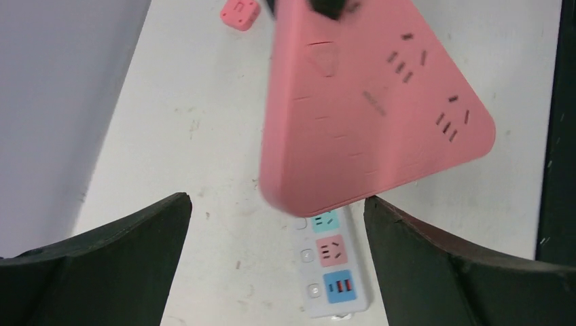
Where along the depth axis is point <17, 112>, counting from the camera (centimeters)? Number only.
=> 46.5
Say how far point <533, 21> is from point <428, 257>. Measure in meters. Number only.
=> 0.443
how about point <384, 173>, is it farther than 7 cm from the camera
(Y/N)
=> Y
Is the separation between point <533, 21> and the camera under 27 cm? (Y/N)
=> N
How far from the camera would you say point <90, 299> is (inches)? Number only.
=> 2.9
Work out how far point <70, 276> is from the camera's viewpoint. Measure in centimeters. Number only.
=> 6.8
